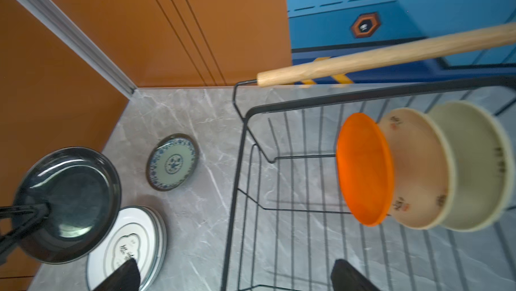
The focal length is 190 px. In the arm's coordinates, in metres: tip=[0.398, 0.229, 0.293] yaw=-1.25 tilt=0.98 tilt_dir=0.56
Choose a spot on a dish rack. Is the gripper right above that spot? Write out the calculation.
Dish rack: pixel (446, 274)
Spot straight below the gripper: (290, 266)
Offset right in the image ~ 0.211 m
Offset up in the image ~ -0.011 m
Image right, in the arm's axes = (cos(yaw), sin(yaw)) = (cos(-1.25), sin(-1.25)) = (0.315, -0.949)
Image up, in the arm's axes = (-sin(yaw), cos(yaw)) = (0.949, 0.315)
Move = offset right * image right + offset up * image up = 0.211 * (0.315, -0.949) + (-0.011) * (0.949, 0.315) = (0.056, -0.204) m
Goal = tip + move = (0.398, 0.229) + (0.056, -0.204) = (0.454, 0.025) m
Length of the move = sqrt(0.056**2 + (-0.204)**2) = 0.212 m
Lined up (within 0.02 m)? 0.212 >= 0.02, so no
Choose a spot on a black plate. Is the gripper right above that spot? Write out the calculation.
Black plate: pixel (73, 180)
Spot straight below the gripper: (290, 266)
Offset right in the image ~ -0.289 m
Offset up in the image ~ 0.112 m
Image right, in the arm's axes = (cos(yaw), sin(yaw)) = (cos(-1.25), sin(-1.25)) = (0.315, -0.949)
Image up, in the arm's axes = (-sin(yaw), cos(yaw)) = (0.949, 0.315)
Move = offset right * image right + offset up * image up = -0.289 * (0.315, -0.949) + 0.112 * (0.949, 0.315) = (0.015, 0.310) m
Goal = tip + move = (0.398, 0.229) + (0.015, 0.310) = (0.413, 0.539) m
Length of the move = sqrt(0.015**2 + 0.310**2) = 0.310 m
Lined up (within 0.02 m)? 0.310 >= 0.02, so no
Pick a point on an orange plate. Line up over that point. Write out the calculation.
Orange plate: pixel (363, 152)
Spot straight below the gripper: (290, 266)
Offset right in the image ~ 0.135 m
Offset up in the image ~ 0.142 m
Image right, in the arm's axes = (cos(yaw), sin(yaw)) = (cos(-1.25), sin(-1.25)) = (0.315, -0.949)
Image up, in the arm's axes = (-sin(yaw), cos(yaw)) = (0.949, 0.315)
Move = offset right * image right + offset up * image up = 0.135 * (0.315, -0.949) + 0.142 * (0.949, 0.315) = (0.177, -0.083) m
Goal = tip + move = (0.398, 0.229) + (0.177, -0.083) = (0.575, 0.146) m
Length of the move = sqrt(0.177**2 + (-0.083)**2) = 0.195 m
Lined up before moving (within 0.02 m)? 0.195 >= 0.02, so no
